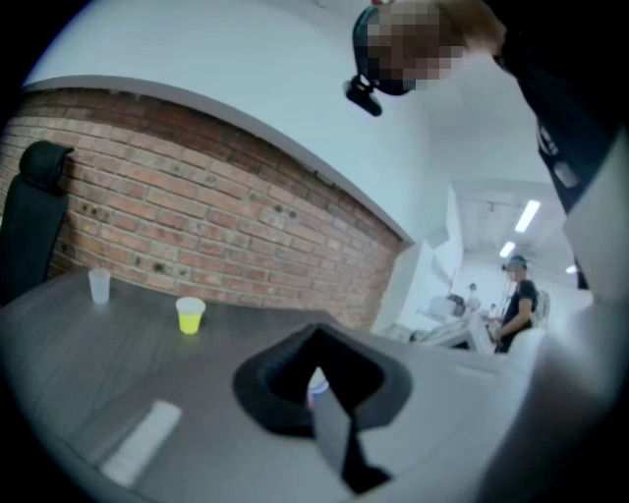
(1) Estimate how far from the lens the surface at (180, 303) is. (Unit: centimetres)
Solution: The depth is 29.5 centimetres.
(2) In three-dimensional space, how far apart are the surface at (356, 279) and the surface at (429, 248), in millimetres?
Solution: The distance is about 872 millimetres.
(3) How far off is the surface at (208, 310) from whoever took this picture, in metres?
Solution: 0.427 metres.
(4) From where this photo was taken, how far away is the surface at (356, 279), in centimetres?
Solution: About 92.8 centimetres.
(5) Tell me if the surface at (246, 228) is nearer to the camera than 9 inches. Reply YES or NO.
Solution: NO
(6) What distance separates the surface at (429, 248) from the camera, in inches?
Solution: It's about 46.7 inches away.
